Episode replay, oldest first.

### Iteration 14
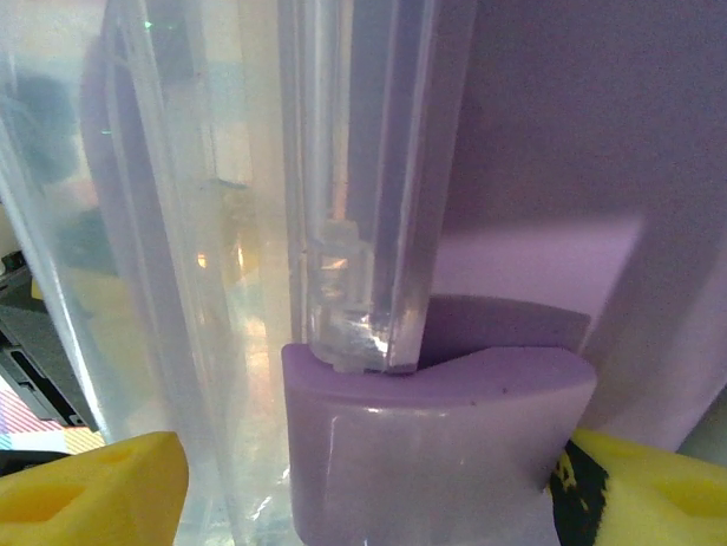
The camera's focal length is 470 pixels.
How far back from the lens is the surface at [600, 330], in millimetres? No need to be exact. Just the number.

81

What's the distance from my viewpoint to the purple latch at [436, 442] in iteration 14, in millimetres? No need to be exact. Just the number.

71


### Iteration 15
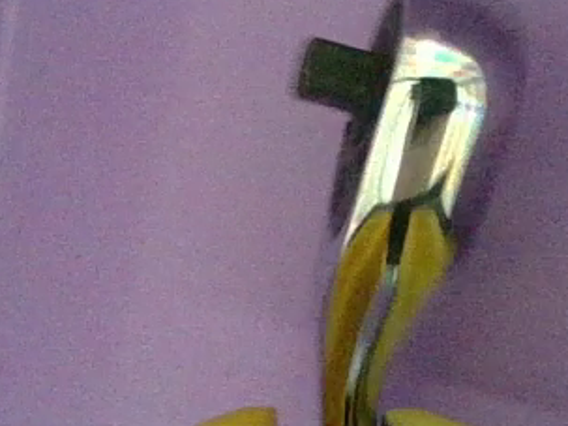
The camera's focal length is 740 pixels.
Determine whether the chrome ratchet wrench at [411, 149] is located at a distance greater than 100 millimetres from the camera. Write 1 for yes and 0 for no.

0

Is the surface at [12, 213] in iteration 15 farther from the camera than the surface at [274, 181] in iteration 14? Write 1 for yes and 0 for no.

1

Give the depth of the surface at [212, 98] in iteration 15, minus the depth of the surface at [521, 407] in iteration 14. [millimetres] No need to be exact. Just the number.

42

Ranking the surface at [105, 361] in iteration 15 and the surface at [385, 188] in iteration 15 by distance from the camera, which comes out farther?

surface at [105, 361] in iteration 15

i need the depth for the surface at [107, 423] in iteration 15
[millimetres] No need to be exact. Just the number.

127

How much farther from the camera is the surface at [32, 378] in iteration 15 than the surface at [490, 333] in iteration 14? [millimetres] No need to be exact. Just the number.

51

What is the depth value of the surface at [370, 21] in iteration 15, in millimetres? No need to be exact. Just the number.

102

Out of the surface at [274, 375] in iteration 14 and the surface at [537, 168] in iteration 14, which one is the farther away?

surface at [274, 375] in iteration 14

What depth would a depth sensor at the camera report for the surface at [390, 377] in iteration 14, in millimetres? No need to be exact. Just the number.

73

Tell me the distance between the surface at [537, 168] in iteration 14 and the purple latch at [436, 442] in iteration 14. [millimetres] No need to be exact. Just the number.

43

